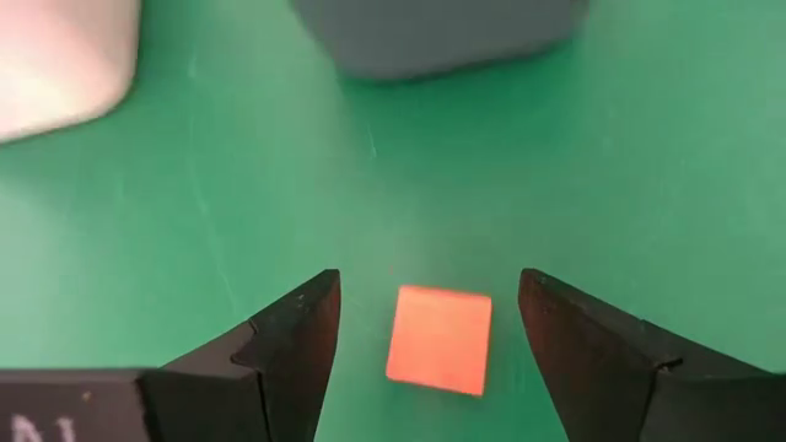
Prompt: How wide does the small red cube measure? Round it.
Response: roughly 3 cm

